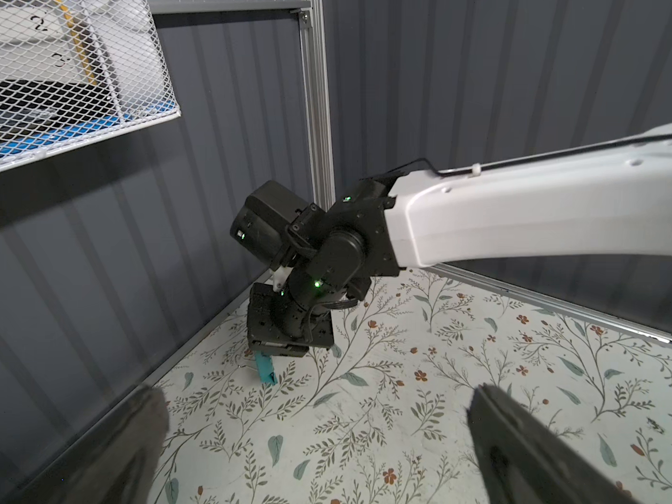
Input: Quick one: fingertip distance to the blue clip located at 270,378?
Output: 388 millimeters
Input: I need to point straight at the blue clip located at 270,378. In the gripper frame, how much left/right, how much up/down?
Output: left 59 millimeters and down 298 millimeters
